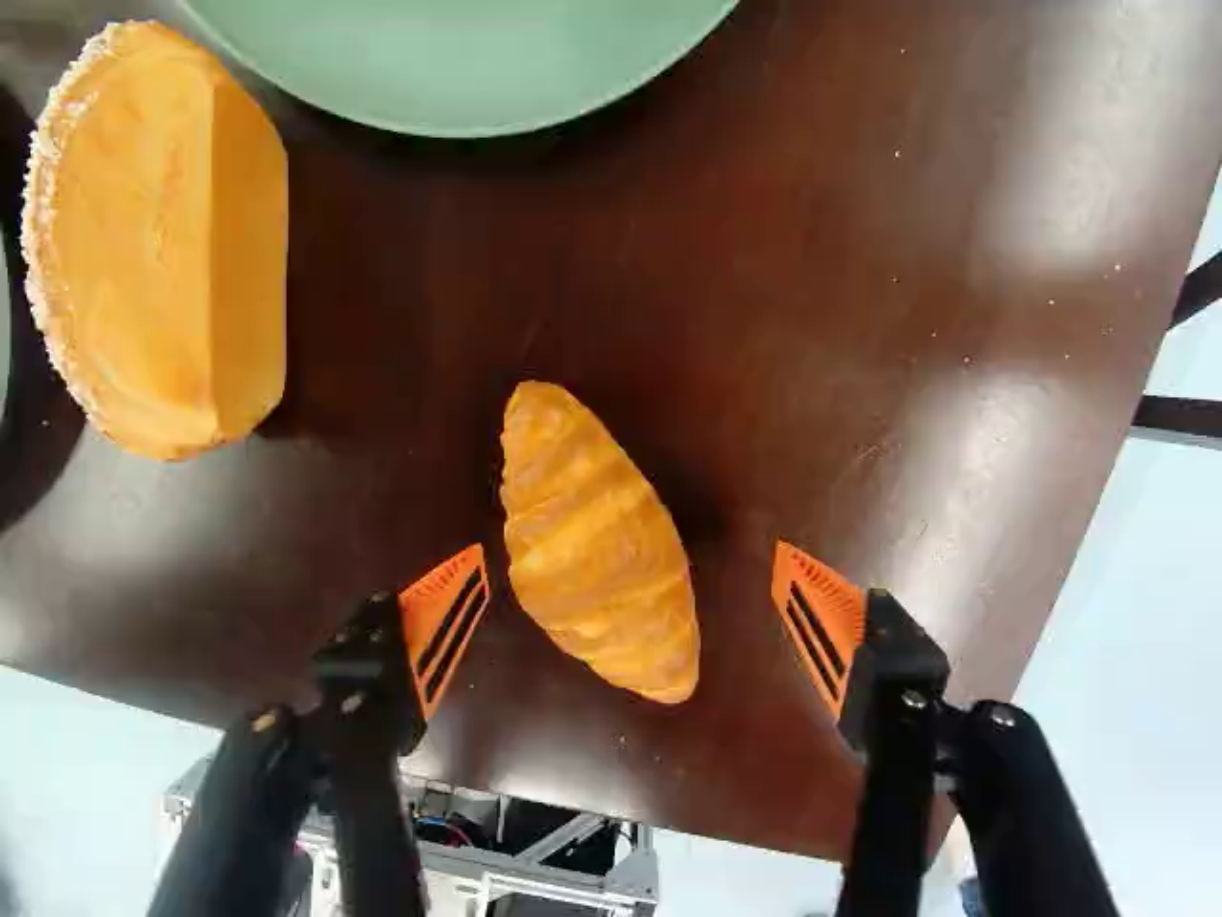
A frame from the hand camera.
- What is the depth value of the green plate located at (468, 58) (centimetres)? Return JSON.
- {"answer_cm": 16.2}
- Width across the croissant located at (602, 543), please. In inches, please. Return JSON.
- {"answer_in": 2.5}
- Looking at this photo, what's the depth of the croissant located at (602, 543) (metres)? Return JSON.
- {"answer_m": 0.159}
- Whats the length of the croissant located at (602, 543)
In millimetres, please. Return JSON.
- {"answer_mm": 113}
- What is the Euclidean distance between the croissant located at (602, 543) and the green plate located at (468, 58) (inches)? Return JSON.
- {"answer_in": 7.1}
